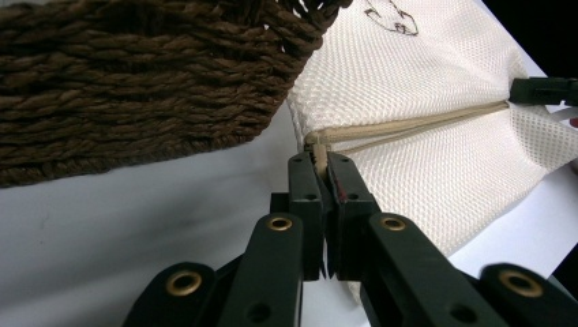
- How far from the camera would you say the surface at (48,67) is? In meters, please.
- 0.065 m
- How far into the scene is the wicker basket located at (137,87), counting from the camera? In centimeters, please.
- 8.1 cm
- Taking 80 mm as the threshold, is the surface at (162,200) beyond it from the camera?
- Yep
